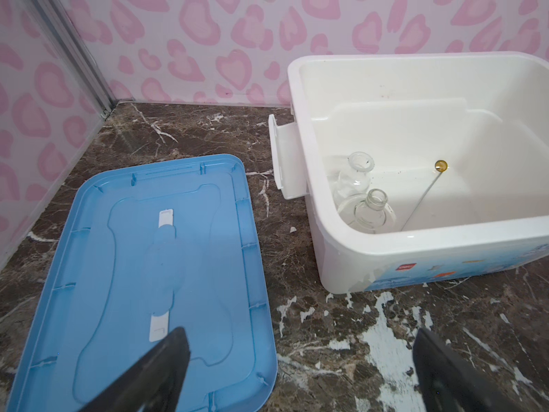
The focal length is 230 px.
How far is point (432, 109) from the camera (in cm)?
34.5
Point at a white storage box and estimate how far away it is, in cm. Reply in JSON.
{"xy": [537, 188], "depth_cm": 29.4}
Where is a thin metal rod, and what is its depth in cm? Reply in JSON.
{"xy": [439, 172], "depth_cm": 41.7}
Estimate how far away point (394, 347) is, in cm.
26.6
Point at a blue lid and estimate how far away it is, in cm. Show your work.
Position in the image: (134, 273)
Opposite edges: (45, 285), (264, 285)
Size in the image = 264 - 45 = 219 px
Physical size: about 25.7 cm
Depth = focal length * physical size / size in the image = 230 * 25.7 / 219 = 27.0 cm
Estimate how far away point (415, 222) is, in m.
0.357
